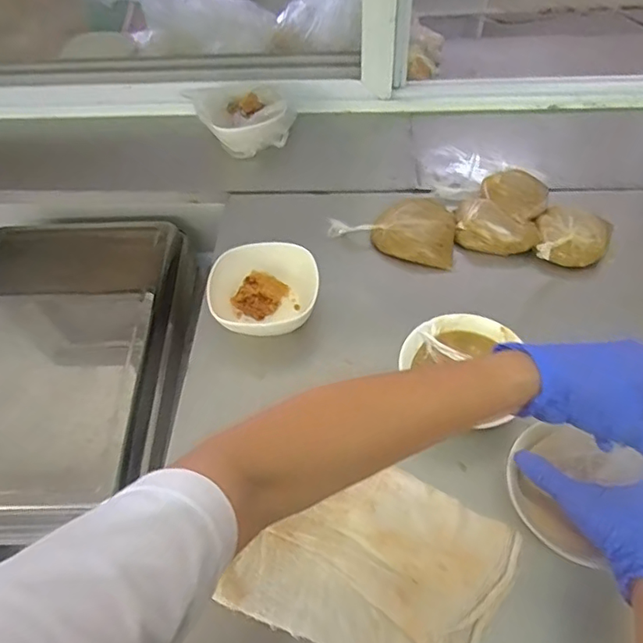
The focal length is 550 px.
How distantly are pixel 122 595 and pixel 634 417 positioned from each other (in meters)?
0.33

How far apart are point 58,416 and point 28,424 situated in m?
0.04

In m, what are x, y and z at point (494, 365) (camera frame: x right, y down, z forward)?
(0.110, 0.028, 0.349)

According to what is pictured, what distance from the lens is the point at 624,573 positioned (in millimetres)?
409

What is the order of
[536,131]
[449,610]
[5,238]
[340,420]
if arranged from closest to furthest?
1. [340,420]
2. [449,610]
3. [536,131]
4. [5,238]

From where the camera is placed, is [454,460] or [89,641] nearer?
[89,641]

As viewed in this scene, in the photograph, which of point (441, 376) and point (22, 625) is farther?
point (441, 376)

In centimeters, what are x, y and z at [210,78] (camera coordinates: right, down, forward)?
(-20.4, -44.6, 100.1)

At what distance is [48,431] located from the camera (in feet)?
2.62

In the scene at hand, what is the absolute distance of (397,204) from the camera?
0.79 meters

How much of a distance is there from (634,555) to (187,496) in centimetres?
33.9

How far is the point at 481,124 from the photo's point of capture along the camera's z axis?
92.8 cm

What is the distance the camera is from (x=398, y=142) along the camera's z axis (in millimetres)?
903

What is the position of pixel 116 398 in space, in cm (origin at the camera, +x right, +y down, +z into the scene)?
(-31.1, 11.7, 82.8)

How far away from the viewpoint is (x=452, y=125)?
0.92 meters

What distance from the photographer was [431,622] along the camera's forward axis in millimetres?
486

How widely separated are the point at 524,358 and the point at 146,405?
2.238 feet

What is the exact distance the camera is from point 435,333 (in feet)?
2.06

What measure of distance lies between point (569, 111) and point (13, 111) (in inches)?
39.07

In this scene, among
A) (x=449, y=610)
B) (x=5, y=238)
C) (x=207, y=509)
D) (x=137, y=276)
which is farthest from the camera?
(x=137, y=276)

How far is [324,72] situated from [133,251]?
0.51 metres

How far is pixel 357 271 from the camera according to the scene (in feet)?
2.36
